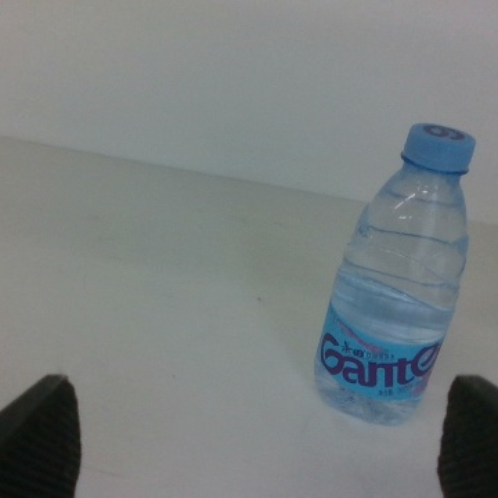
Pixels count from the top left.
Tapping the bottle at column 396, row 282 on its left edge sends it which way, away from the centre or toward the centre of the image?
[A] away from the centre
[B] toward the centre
A
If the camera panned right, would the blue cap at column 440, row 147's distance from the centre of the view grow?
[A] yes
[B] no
B
